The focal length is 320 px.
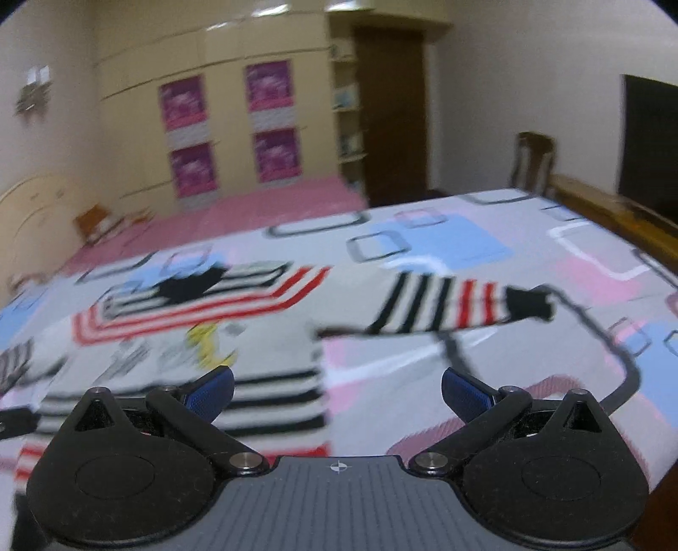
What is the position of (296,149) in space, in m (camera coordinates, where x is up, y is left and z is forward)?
(1.237, 0.382, 2.515)

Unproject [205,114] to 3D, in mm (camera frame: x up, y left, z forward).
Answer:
(1476, 1113, 2134)

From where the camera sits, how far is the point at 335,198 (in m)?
1.74

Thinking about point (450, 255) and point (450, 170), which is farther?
point (450, 170)

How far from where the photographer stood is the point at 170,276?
0.59 m

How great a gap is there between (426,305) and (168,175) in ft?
8.73

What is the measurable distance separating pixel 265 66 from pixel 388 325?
260.8cm

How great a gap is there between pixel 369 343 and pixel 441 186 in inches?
138.08

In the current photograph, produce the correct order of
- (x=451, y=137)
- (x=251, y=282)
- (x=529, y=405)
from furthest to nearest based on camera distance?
(x=451, y=137), (x=251, y=282), (x=529, y=405)

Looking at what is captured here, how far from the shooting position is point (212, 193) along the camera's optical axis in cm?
249.1

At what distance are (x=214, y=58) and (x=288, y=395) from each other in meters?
2.73

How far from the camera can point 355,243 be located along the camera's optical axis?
62.6 centimetres

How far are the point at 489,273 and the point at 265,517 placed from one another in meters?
0.51

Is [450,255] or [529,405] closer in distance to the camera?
[529,405]

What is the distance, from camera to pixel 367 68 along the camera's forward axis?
2600mm

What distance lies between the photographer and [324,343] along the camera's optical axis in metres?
0.38

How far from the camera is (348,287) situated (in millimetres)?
490

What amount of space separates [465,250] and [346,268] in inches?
8.86

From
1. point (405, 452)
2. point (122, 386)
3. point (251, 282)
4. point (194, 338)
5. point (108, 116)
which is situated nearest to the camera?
point (405, 452)

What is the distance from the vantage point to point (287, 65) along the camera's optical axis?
2.10 meters

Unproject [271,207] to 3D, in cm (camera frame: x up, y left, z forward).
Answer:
(48.6, 39.0, 172.2)

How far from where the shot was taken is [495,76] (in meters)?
1.97

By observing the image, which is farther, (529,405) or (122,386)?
(122,386)
